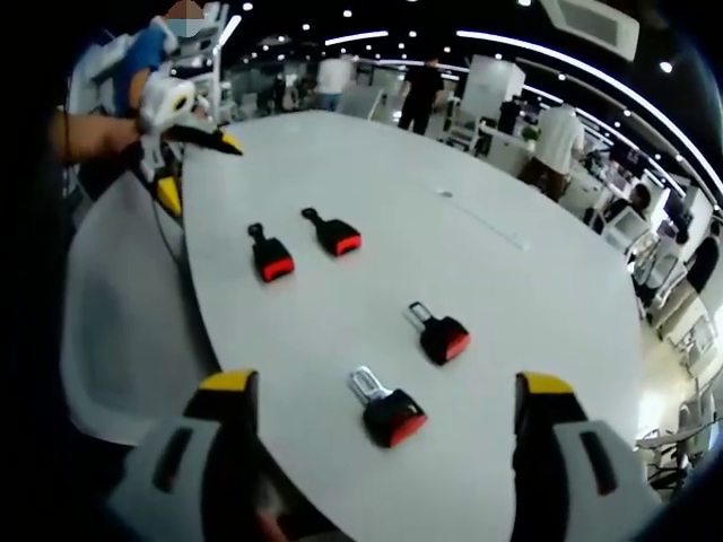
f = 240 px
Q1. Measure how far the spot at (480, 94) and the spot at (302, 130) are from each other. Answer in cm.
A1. 417.1 centimetres

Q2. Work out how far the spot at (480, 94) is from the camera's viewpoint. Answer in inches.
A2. 125.3 inches

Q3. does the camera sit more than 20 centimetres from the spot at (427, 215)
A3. yes

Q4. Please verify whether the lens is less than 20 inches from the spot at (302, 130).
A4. no

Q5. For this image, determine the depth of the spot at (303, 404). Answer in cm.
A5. 21.2 centimetres

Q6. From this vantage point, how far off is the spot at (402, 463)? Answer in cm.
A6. 17.9 centimetres

